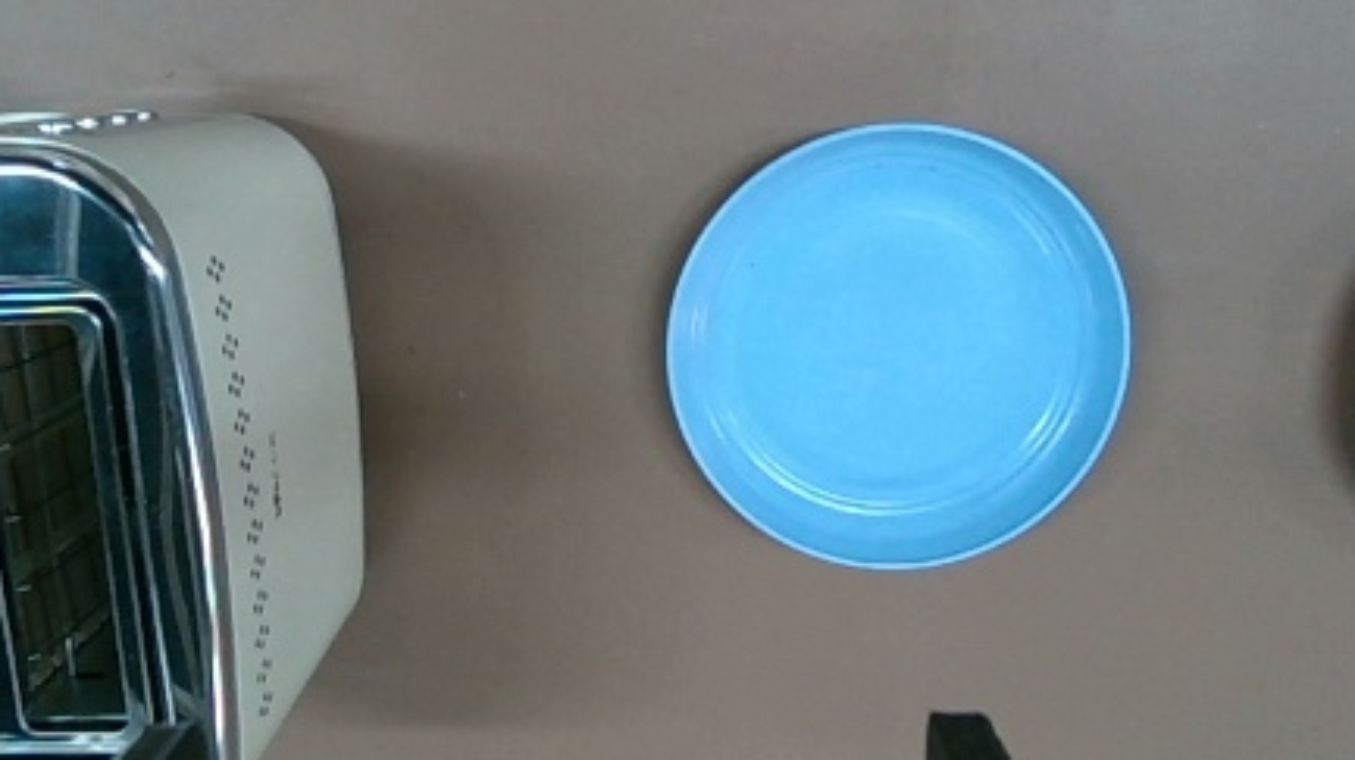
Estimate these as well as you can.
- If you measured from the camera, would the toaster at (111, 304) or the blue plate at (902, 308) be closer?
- the toaster
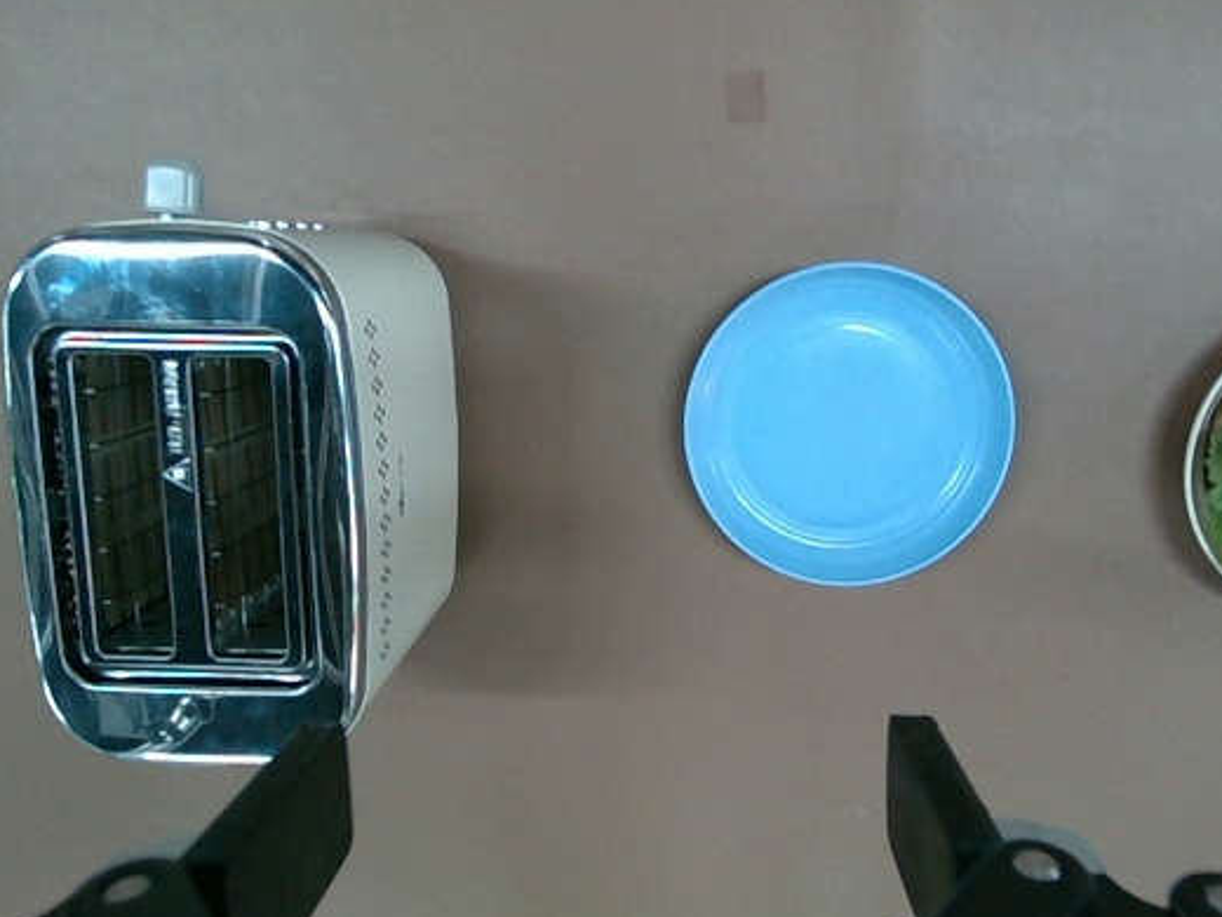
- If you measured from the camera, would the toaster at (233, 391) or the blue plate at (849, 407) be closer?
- the toaster
